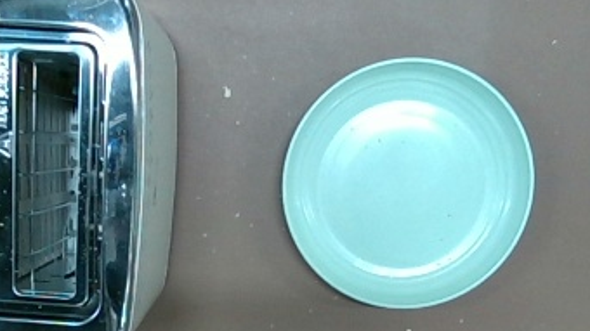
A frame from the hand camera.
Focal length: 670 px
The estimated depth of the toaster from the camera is 37 centimeters.
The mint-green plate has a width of 20 centimeters.
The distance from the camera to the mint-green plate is 55 centimeters.
